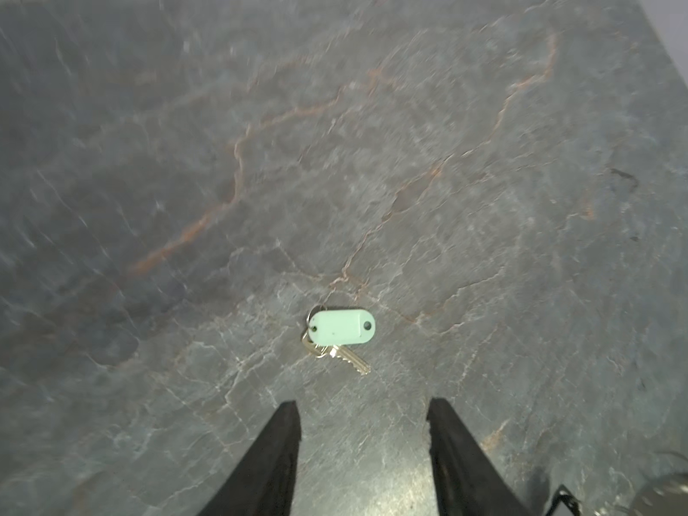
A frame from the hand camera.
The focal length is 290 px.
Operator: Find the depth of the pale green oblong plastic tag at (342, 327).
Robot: 20.7 centimeters
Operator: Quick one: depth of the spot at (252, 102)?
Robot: 23.0 centimeters
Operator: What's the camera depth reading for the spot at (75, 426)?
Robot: 16.8 centimeters
